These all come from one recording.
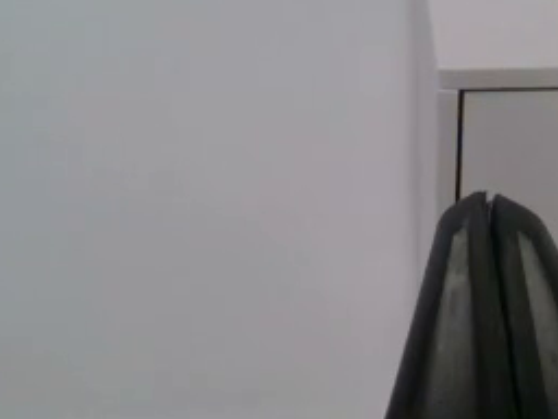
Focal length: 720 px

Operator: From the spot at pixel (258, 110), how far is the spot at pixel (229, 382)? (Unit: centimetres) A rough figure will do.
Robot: Close to 31 centimetres.
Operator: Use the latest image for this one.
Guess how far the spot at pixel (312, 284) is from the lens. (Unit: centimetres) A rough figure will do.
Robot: Roughly 64 centimetres.
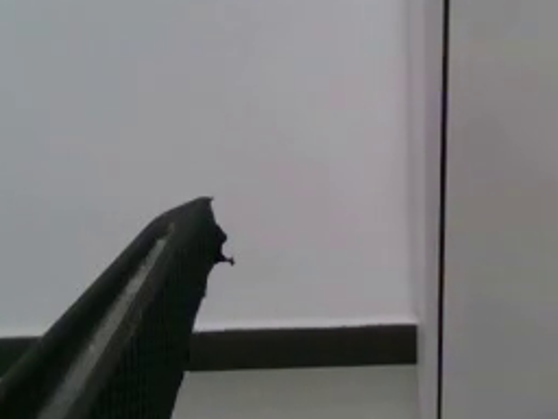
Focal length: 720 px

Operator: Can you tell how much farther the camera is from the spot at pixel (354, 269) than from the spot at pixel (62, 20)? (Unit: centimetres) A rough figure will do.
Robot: 10 centimetres behind.
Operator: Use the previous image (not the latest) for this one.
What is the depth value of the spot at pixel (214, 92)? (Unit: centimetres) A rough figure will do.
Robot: It's about 55 centimetres away.
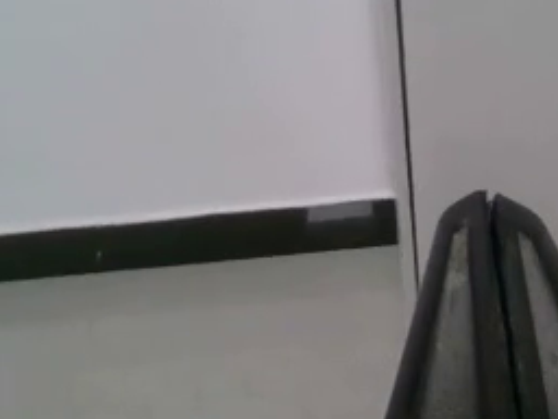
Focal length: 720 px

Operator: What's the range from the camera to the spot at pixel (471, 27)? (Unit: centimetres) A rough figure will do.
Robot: The spot at pixel (471, 27) sits about 40 centimetres away.
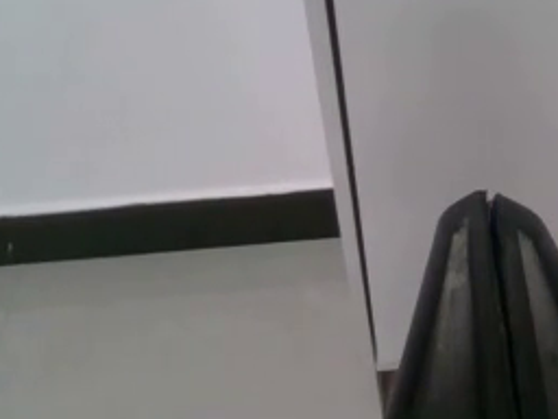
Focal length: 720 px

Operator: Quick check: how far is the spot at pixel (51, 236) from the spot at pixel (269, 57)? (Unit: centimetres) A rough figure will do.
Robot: Straight line: 25 centimetres.
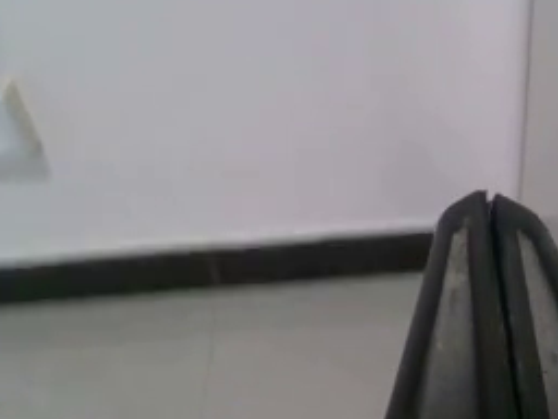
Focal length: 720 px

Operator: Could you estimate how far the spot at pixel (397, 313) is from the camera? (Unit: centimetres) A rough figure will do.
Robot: I'd estimate 70 centimetres.
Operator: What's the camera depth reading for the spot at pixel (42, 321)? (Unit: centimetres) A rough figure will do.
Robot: It's about 77 centimetres away.
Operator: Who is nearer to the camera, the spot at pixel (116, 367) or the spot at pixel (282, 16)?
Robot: The spot at pixel (282, 16) is nearer.
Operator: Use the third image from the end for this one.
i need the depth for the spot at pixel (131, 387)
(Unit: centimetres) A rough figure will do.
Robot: About 68 centimetres.
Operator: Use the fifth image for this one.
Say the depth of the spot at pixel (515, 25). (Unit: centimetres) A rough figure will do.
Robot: About 58 centimetres.
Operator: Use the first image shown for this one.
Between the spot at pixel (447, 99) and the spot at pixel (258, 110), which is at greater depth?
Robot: The spot at pixel (258, 110) is further.
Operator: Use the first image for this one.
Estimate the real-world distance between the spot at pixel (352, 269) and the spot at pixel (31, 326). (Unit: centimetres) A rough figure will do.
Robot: roughly 30 centimetres
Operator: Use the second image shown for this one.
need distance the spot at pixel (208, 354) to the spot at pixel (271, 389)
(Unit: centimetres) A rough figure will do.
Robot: ~7 centimetres
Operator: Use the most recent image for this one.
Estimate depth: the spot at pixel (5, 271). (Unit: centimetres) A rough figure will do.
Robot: Around 75 centimetres.
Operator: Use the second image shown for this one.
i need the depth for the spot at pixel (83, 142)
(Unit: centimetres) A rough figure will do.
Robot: The spot at pixel (83, 142) sits about 64 centimetres away.
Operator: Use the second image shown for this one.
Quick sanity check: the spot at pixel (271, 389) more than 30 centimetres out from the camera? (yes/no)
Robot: yes
